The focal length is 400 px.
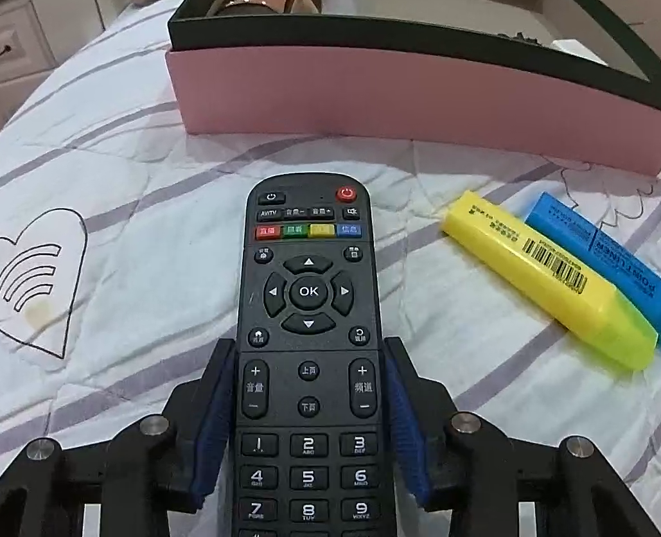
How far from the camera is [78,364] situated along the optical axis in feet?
0.364

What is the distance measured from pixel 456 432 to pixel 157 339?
9.4 centimetres

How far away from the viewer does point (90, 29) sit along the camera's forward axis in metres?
0.712

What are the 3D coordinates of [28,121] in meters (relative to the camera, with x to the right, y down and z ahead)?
(-0.180, -0.086, 0.174)

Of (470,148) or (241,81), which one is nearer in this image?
(241,81)

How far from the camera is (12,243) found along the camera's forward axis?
0.428 feet

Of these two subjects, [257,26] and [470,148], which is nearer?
[257,26]

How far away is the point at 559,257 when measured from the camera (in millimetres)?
133

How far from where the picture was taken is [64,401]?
0.104 meters

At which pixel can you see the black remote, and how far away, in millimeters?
(309, 371), 108 millimeters

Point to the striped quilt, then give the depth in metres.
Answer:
(109,158), 0.158 metres

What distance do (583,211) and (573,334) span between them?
68 mm

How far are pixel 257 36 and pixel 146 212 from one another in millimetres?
83

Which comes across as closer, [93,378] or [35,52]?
[93,378]

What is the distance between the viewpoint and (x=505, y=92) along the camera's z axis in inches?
5.93

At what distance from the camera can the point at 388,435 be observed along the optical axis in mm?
99

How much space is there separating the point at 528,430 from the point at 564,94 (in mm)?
144

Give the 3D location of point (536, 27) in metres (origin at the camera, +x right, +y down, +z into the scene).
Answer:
(0.185, -0.206, 0.265)

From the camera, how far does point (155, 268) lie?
0.433 feet
